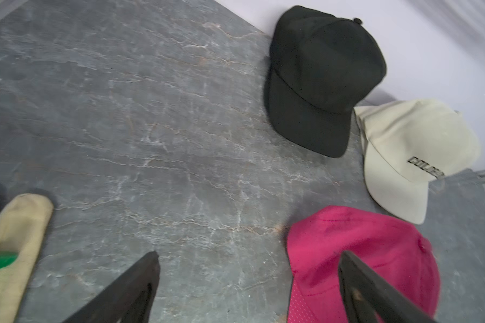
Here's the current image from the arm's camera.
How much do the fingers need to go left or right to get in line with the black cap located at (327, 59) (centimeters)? right 12.9 centimeters
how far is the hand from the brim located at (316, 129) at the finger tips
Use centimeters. approximately 26.8 centimeters
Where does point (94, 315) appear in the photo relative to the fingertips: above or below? below
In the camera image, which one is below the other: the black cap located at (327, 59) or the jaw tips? the jaw tips
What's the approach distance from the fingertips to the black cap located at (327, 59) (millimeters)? approximately 253 millimeters
